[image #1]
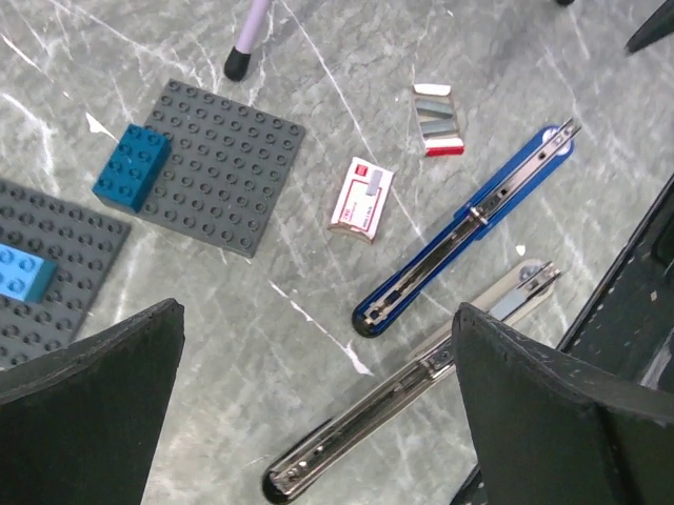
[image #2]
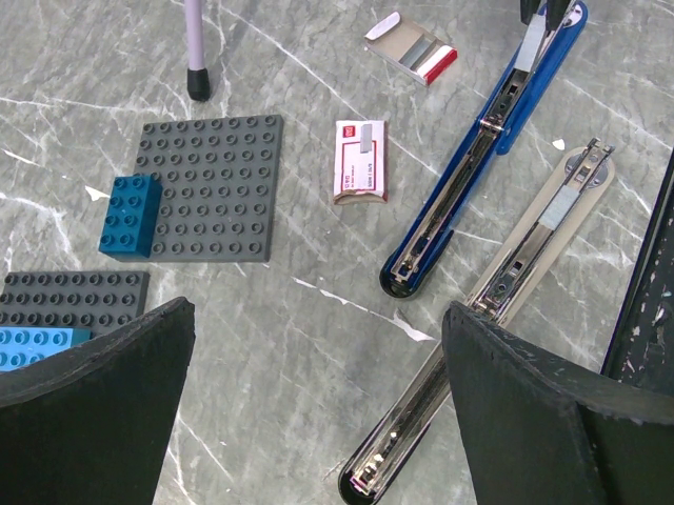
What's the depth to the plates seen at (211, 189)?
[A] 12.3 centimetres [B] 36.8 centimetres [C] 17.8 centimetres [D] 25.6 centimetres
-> B
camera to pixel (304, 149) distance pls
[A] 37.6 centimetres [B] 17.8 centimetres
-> A
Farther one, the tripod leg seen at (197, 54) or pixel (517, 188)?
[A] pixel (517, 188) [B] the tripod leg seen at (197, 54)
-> B
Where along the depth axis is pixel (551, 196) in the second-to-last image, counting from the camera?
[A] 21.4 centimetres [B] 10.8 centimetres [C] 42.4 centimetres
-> C
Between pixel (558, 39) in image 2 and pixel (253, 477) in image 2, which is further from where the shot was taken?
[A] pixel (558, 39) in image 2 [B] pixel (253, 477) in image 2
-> A
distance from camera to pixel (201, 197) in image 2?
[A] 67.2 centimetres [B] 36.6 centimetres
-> B
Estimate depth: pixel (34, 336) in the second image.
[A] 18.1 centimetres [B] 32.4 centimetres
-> B
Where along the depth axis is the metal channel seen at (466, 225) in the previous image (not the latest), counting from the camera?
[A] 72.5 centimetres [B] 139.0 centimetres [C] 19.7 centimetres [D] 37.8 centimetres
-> D
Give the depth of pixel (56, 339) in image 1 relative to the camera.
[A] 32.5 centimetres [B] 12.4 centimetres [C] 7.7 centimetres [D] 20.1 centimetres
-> A
